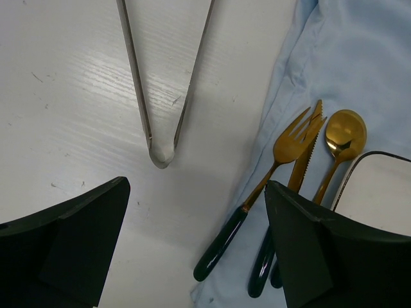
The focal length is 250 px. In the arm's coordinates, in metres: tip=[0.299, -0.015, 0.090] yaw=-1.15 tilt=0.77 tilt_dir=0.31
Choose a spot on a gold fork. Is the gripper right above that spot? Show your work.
Gold fork: at (288, 142)
Going straight down, the gripper lands at: (190, 164)
Offset right in the image ≈ 0.086 m
Offset up in the image ≈ 0.021 m
Image right, in the arm's axes = (cos(yaw), sin(yaw)) = (cos(-1.15), sin(-1.15)) = (0.408, -0.913)
Image up, in the arm's axes = (-sin(yaw), cos(yaw)) = (0.913, 0.408)
Move = offset right × image right + offset up × image up = 0.086 × (0.408, -0.913) + 0.021 × (0.913, 0.408) = (0.054, -0.070) m
Goal = tip + move = (0.299, -0.015) + (0.054, -0.070) = (0.353, -0.085) m
Length of the move = √(0.054² + (-0.070)²) = 0.088 m
Lined up (within 0.02 m)? 0.088 ≥ 0.02, so no
